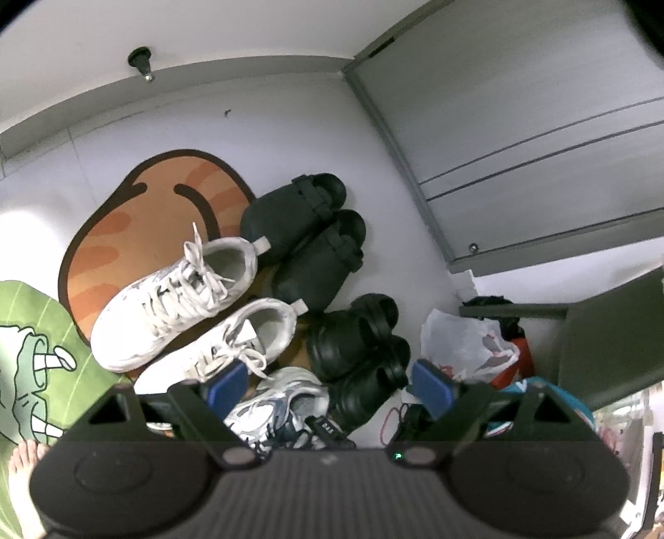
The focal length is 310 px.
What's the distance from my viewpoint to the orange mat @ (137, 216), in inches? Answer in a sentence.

The camera is 15.8 inches from the orange mat @ (137, 216).

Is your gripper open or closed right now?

My gripper is open.

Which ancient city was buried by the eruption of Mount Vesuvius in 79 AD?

Pompeii

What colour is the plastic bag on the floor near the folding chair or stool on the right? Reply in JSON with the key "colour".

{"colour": "white"}

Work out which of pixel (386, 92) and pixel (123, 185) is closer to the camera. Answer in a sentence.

Pretty sure it's pixel (123, 185).

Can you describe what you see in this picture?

Behind your gripper, several pairs of white and black shoes sit on a pale floor beside an orange mat and a green mat, with a grey panel and a plastic bag to the right and someone's bare toes at the left edge.

